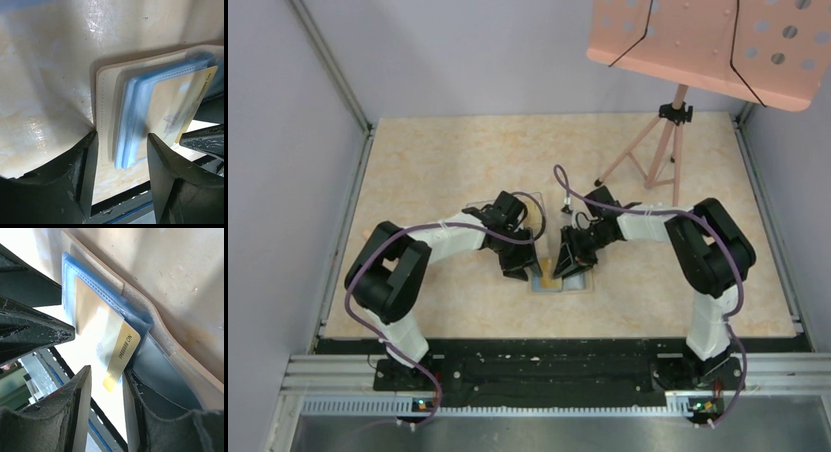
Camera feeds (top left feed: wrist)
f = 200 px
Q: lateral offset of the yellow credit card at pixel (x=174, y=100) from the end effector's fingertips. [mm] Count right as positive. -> +37
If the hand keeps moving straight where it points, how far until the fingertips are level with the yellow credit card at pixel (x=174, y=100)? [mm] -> 16
